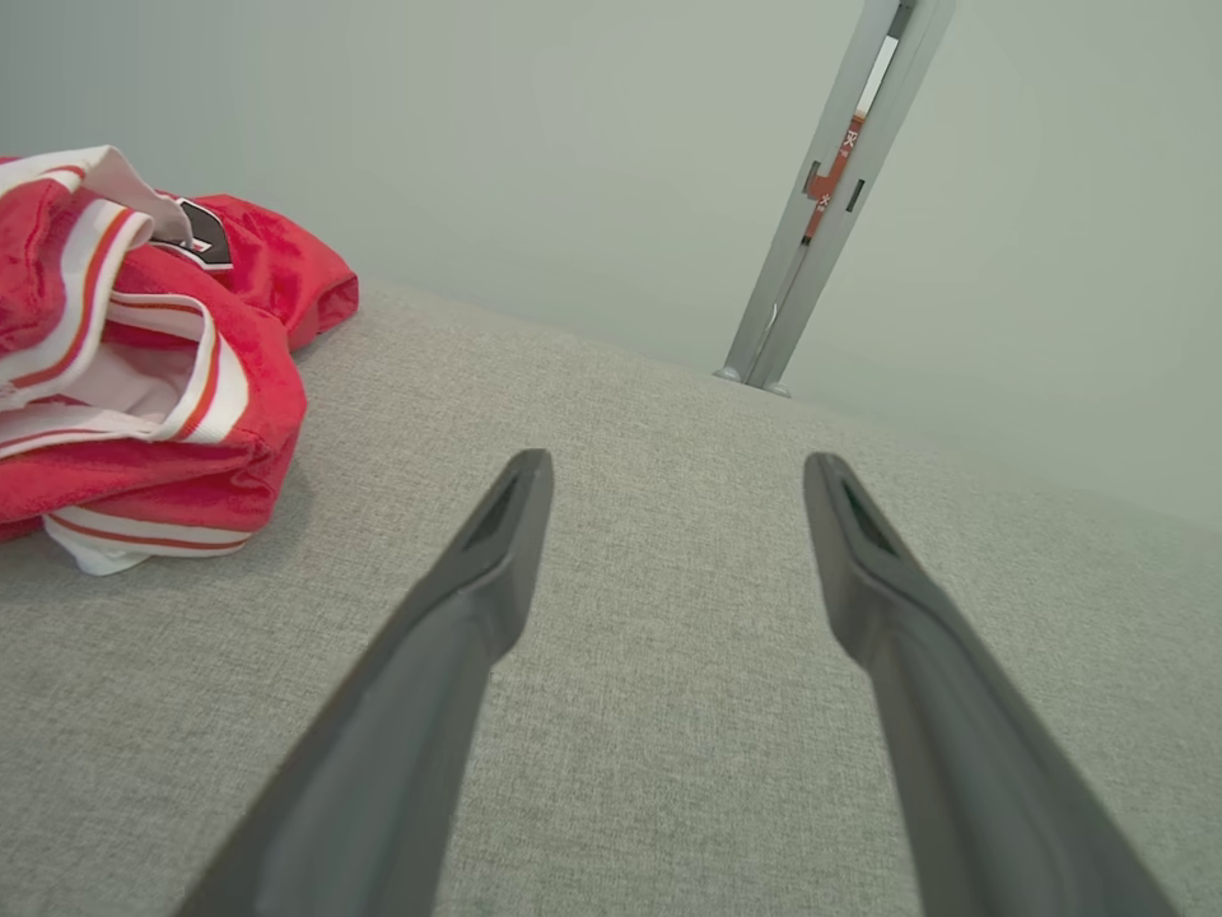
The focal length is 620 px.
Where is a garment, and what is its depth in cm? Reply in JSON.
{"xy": [78, 310], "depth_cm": 17.9}
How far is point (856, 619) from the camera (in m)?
0.081
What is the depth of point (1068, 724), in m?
0.267
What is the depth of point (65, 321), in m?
0.172
